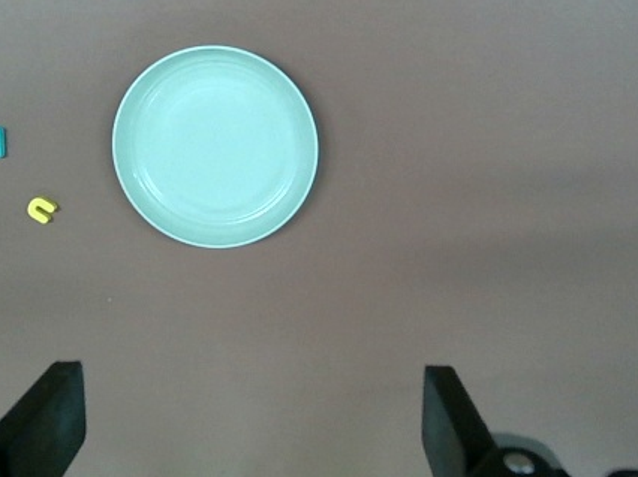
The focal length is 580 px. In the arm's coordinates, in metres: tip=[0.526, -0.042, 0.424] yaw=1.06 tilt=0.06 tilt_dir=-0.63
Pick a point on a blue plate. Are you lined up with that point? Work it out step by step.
Blue plate: at (214, 129)
Spot straight below the gripper: (285, 153)
Gap right in the picture ≈ -0.069 m
Gap up in the picture ≈ 0.025 m
Picture right, in the arm's axes = (cos(yaw), sin(yaw)) = (cos(1.06), sin(1.06)) = (0.489, 0.872)
Picture up, in the arm's axes = (-sin(yaw), cos(yaw)) = (-0.872, 0.489)
Move = gap right · picture right + gap up · picture up = -0.069 · (0.489, 0.872) + 0.025 · (-0.872, 0.489) = (-0.056, -0.048) m
Target = tip + move = (0.526, -0.042) + (-0.056, -0.048) = (0.470, -0.090) m
Distance to move = √((-0.056)² + (-0.048)²) = 0.074 m
Lined up (within 0.02 m)? 0.074 ≥ 0.02, so no
